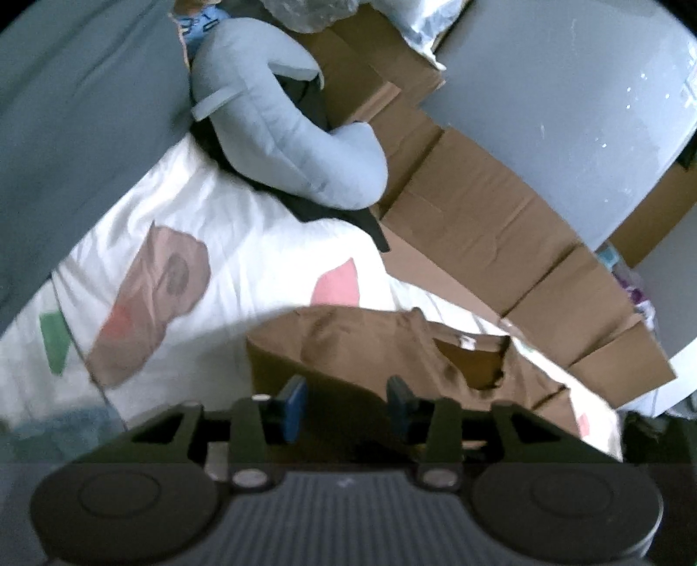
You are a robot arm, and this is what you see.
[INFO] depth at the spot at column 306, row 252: 301 mm
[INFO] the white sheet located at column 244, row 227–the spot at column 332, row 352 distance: 139 mm
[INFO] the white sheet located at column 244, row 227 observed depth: 278 mm
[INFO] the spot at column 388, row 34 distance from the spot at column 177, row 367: 461 mm
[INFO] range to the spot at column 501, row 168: 408 mm
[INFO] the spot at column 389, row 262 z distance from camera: 491 mm
